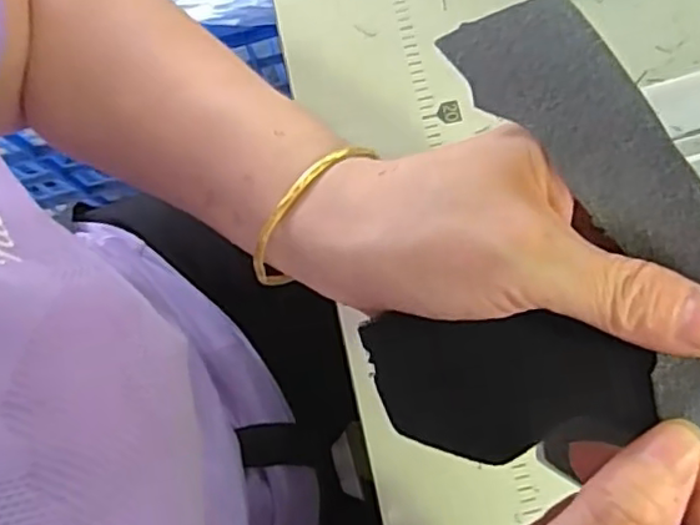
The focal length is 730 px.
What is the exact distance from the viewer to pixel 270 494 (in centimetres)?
39.1

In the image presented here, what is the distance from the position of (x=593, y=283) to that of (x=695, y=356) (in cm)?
3.2

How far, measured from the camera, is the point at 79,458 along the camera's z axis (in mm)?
188

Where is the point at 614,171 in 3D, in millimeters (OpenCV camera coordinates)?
(70, -24, 191)

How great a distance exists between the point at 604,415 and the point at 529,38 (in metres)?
0.10

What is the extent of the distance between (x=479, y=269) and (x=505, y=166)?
31 mm

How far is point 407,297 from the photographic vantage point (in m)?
0.21

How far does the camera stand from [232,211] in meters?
0.26

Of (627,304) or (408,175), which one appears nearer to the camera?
(627,304)

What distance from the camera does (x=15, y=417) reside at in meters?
0.18

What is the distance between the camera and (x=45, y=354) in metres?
0.19

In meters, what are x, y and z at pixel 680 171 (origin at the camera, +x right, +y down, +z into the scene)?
(0.084, -0.023, 0.181)

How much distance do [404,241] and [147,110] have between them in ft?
0.42

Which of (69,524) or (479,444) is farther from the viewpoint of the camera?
(479,444)

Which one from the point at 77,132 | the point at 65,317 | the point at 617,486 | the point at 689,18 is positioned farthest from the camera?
the point at 689,18

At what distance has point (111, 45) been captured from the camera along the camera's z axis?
0.29m

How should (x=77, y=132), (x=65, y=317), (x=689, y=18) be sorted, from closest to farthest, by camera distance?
(x=65, y=317) → (x=77, y=132) → (x=689, y=18)

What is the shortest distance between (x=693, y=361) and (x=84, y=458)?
0.16m

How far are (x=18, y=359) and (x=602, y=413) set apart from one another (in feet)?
0.49

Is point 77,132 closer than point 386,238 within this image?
No

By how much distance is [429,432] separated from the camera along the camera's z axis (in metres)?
0.21

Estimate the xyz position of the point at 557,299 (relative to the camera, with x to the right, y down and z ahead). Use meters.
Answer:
(0.054, 0.010, 0.190)

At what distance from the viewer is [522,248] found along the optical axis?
187 mm
